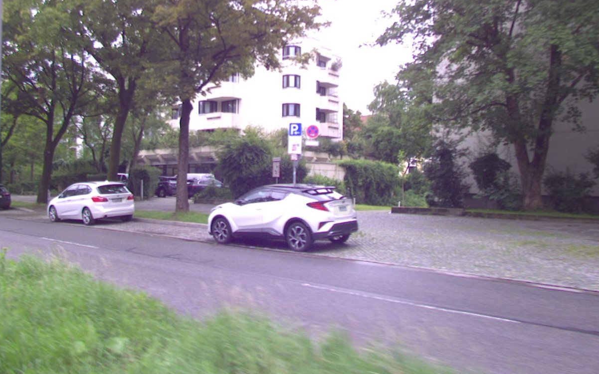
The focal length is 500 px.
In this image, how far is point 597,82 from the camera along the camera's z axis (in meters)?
17.8

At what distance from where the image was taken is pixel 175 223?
17557 mm

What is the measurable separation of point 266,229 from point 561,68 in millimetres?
12329

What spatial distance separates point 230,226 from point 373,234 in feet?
13.2

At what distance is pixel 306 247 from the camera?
1135 centimetres

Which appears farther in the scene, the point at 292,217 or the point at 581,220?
the point at 581,220

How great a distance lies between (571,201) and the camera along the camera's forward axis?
1950 cm

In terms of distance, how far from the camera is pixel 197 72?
17412mm

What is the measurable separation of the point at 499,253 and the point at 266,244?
17.9 ft

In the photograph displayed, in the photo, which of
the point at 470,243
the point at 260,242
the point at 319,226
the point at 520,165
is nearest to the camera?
the point at 319,226

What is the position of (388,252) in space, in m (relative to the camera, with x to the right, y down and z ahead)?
(1.99, 1.42, 11.33)

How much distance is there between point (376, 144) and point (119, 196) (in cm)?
4149

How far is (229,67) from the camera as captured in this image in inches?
817

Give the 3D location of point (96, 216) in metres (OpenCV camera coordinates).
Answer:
(-7.32, 1.04, 17.54)

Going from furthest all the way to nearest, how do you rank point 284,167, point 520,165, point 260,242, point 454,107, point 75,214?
point 284,167, point 520,165, point 454,107, point 75,214, point 260,242

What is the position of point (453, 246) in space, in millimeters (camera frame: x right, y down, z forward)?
(3596, 1360, 11951)

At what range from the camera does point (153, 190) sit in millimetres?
35178

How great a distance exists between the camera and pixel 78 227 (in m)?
17.9

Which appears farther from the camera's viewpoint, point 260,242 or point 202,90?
point 202,90

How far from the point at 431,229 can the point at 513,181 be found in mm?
9482

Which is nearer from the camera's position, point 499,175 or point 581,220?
point 581,220

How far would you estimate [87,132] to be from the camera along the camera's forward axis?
36892 mm

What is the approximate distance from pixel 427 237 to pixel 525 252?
2716 mm
